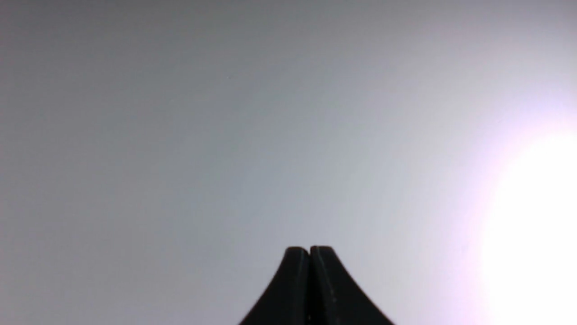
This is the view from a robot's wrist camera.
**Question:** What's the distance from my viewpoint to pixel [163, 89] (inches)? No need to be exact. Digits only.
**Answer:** 14

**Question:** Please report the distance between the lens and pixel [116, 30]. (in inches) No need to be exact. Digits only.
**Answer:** 15

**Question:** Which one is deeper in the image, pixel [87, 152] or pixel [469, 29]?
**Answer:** pixel [469, 29]

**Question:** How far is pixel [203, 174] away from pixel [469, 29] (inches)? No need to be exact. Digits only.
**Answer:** 12

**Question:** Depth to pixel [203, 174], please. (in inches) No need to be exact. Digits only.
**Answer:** 14

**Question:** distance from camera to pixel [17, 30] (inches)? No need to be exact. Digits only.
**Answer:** 15

